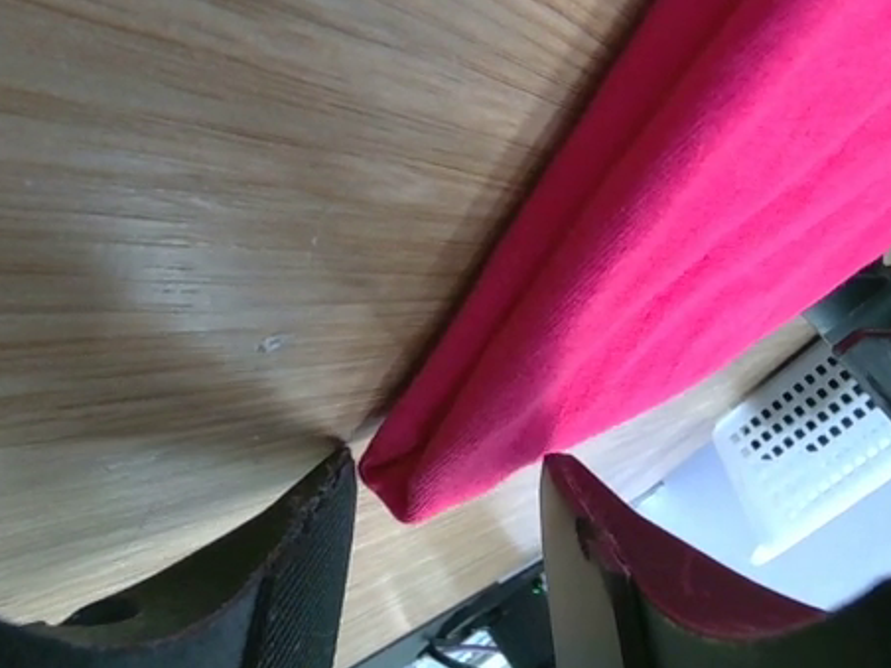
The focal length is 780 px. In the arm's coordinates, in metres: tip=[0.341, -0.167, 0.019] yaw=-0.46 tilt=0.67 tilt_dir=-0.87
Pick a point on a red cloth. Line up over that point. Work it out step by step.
Red cloth: pixel (789, 142)
Where the gripper would land: (447, 453)
Gap right in the picture ≈ 0.065 m
Gap up in the picture ≈ 0.048 m
Picture right, in the arm's axes = (cos(yaw), sin(yaw)) = (cos(-0.46), sin(-0.46)) = (0.896, -0.444)
Picture up, in the arm's axes = (-sin(yaw), cos(yaw)) = (0.444, 0.896)
Move = gap right · picture right + gap up · picture up = 0.065 · (0.896, -0.444) + 0.048 · (0.444, 0.896) = (0.080, 0.014) m
Target = tip + move = (0.341, -0.167) + (0.080, 0.014) = (0.421, -0.153) m
Distance to move = √(0.080² + 0.014²) = 0.081 m
Already lined up (within 0.02 m)? 0.081 ≥ 0.02, so no
